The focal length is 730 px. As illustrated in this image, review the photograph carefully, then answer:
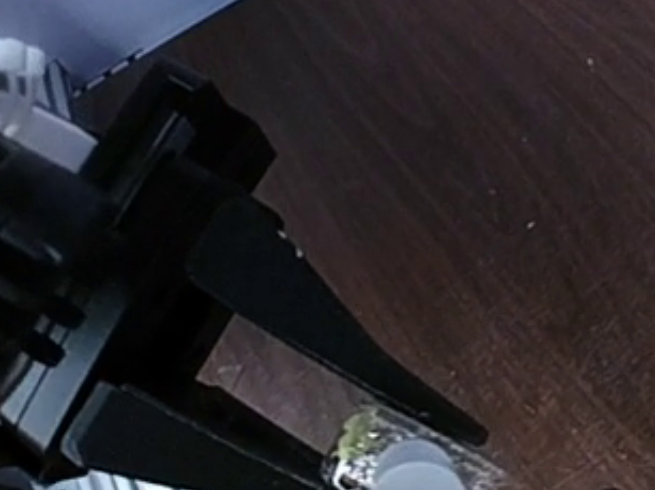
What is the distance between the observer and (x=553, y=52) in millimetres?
549

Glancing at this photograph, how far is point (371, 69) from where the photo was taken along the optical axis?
1.947ft

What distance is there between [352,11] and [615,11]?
0.766 feet

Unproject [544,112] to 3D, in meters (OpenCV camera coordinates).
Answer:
(0.165, -0.099, 0.527)

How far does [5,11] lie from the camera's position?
2.087 ft

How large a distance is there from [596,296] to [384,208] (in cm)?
16.6

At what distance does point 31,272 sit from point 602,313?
0.434 m

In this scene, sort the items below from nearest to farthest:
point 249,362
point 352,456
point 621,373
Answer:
point 352,456
point 621,373
point 249,362

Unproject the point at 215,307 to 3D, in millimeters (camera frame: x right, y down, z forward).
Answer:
(-28, 16, 180)

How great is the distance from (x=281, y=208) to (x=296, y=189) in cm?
1.9

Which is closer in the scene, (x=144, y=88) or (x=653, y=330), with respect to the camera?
(x=144, y=88)

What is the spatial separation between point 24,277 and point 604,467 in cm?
41.3

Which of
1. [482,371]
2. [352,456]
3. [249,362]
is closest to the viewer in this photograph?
[352,456]

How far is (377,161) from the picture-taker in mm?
551

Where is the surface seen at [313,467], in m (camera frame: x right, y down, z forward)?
(-0.003, 0.047, 0.148)

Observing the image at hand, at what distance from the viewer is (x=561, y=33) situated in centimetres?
55.6

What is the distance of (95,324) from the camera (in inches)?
5.60

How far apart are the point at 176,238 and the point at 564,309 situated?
36.7cm

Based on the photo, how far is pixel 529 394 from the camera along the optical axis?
0.441 meters

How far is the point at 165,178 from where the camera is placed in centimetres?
14.8

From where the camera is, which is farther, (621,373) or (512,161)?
(512,161)

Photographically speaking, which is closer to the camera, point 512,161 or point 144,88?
point 144,88

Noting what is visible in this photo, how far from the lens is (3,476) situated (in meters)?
0.516
